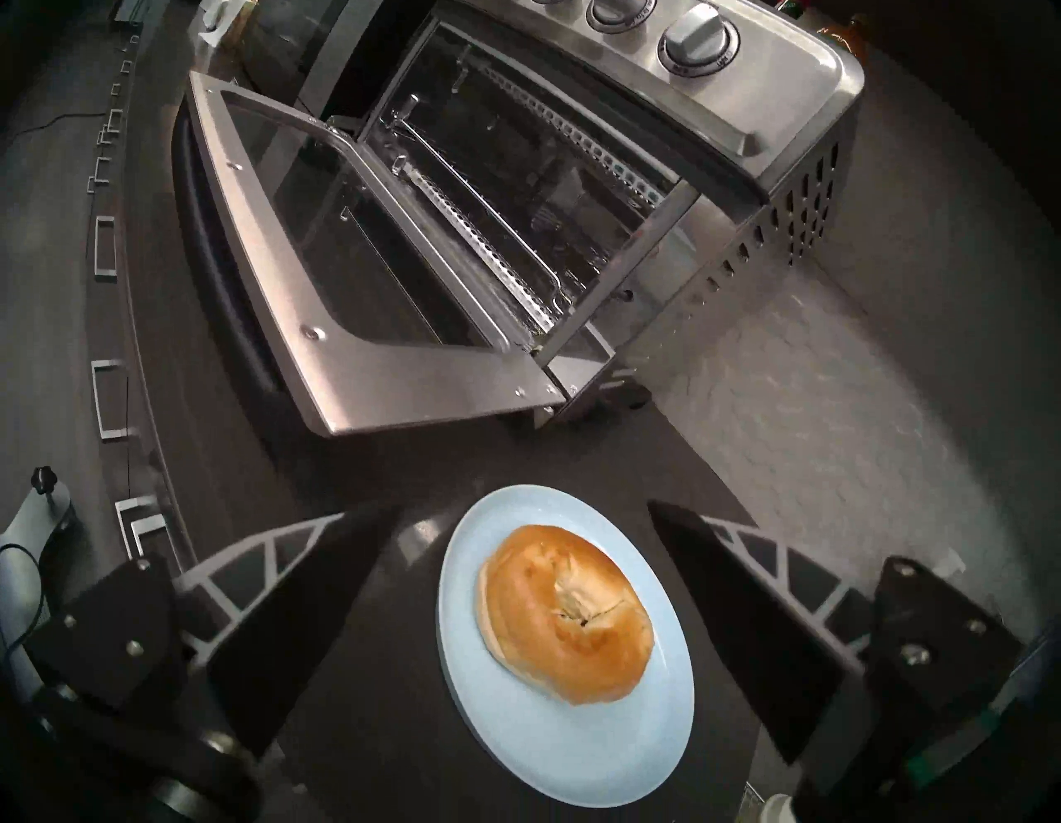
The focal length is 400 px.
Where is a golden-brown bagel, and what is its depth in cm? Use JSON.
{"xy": [561, 618], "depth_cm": 18.5}
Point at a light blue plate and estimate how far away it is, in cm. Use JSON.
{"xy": [598, 756], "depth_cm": 18.0}
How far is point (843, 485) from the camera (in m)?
0.492
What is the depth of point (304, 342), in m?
0.156
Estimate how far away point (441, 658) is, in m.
0.172
